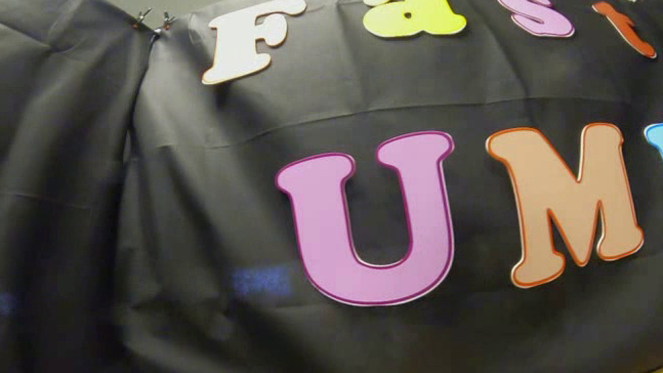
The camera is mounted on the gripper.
camera range to the wall at (x=57, y=223)	44 centimeters
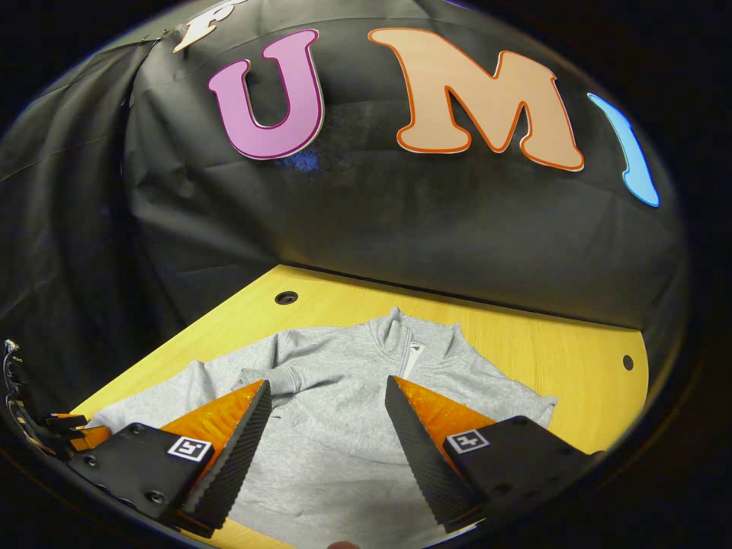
camera range to pixel (x=331, y=285)	58 centimeters
